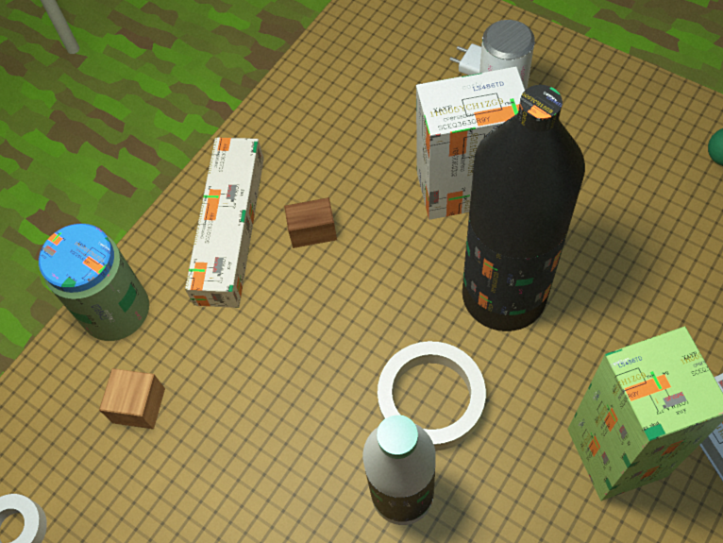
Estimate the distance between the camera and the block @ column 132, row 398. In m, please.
0.818
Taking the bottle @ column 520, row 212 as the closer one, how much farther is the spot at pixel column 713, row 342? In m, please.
0.182
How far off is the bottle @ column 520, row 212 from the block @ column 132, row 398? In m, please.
0.407
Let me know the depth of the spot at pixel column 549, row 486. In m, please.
0.798
